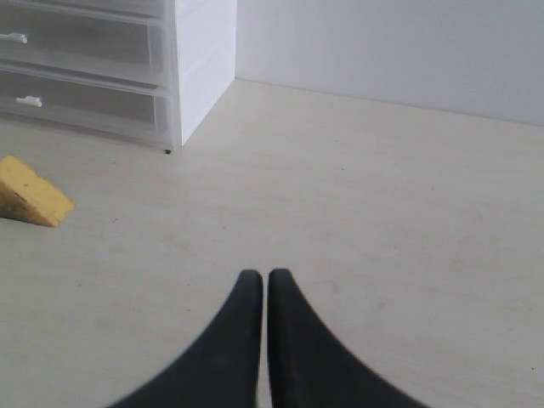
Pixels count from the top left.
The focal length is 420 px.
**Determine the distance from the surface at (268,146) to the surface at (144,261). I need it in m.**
0.22 m.

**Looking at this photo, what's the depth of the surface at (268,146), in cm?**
51 cm.

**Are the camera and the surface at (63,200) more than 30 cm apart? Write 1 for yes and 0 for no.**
1

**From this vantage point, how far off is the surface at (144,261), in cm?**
35 cm.

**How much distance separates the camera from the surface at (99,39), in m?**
0.43 m.

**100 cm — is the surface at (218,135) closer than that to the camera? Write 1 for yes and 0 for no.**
1

